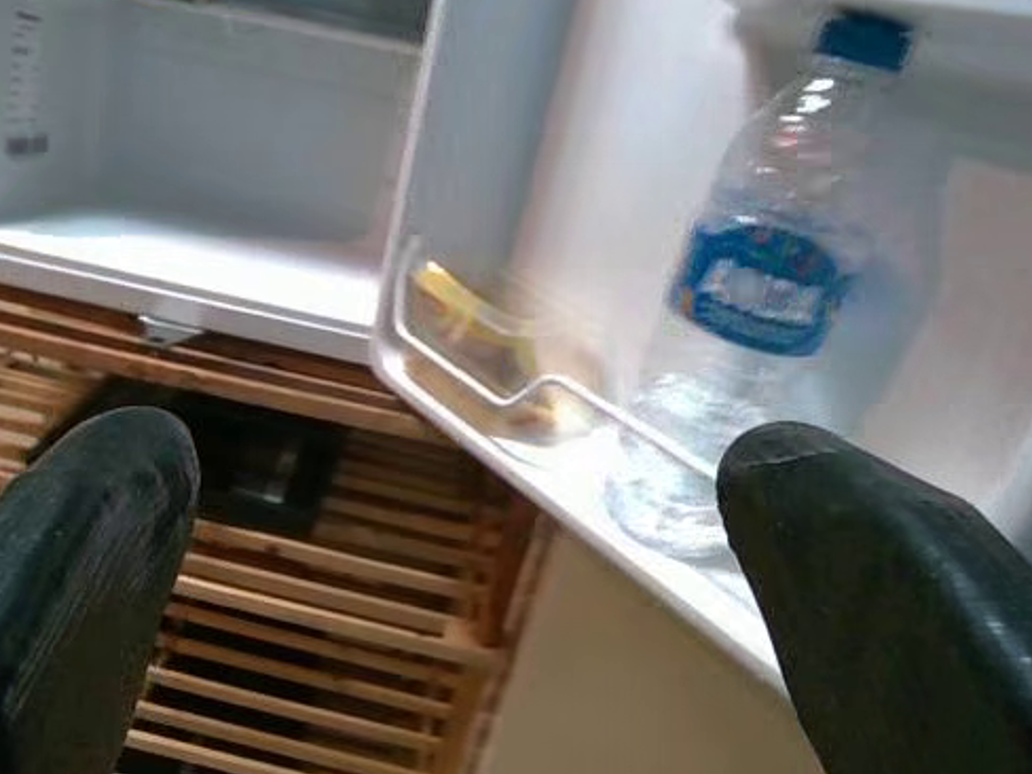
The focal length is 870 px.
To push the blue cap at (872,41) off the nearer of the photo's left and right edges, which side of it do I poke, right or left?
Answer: Left
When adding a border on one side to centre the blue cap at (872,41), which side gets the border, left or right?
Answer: Right
